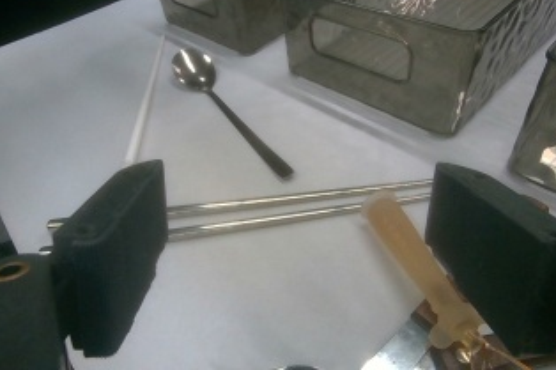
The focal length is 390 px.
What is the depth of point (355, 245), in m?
0.208
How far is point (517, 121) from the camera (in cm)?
25.8
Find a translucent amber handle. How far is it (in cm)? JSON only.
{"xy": [459, 319], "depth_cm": 15.3}
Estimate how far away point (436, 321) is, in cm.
16.3
